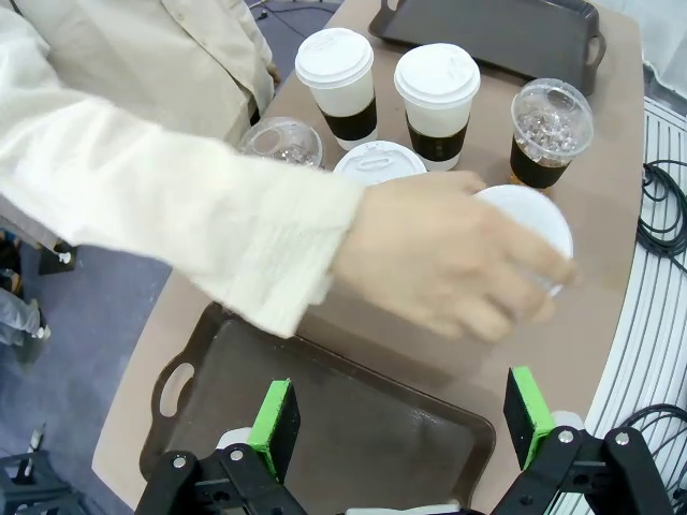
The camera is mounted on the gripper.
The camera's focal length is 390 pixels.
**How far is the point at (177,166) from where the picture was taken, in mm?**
231

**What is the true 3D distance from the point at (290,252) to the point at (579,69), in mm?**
600

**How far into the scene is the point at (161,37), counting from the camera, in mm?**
410

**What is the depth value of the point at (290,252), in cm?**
23.9

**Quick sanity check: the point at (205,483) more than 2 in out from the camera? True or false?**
True

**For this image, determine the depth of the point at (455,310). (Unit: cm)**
25.0

